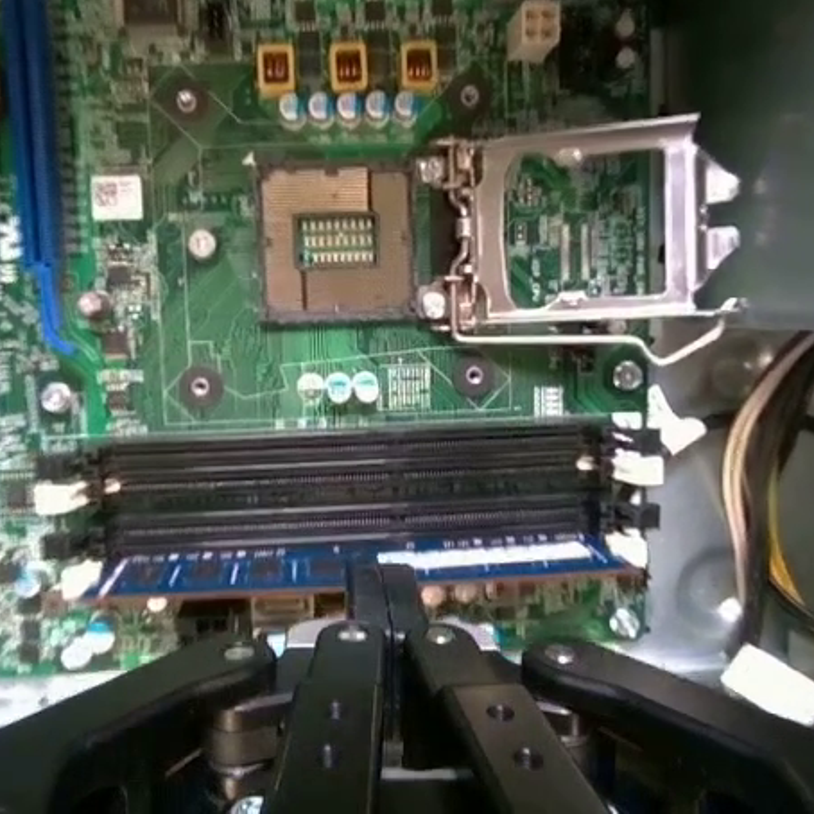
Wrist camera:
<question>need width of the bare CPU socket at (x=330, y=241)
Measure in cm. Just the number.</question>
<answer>4.0</answer>
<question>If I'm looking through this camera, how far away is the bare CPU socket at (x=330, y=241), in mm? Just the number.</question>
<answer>191</answer>
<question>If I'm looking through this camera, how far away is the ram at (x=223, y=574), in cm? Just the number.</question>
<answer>18.4</answer>
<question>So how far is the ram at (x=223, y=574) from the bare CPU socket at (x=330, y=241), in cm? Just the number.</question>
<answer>9.3</answer>
